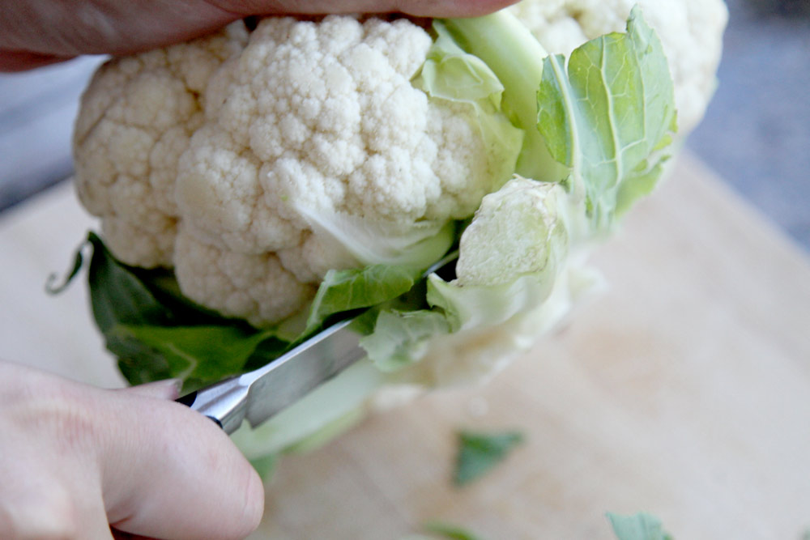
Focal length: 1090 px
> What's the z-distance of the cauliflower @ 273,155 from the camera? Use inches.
13.2 in
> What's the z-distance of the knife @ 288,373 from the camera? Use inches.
13.5 in
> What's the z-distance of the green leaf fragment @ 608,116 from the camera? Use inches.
13.0 in
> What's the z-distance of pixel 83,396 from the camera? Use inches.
11.0 in
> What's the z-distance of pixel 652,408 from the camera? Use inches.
17.5 in
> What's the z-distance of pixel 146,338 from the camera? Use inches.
14.7 in
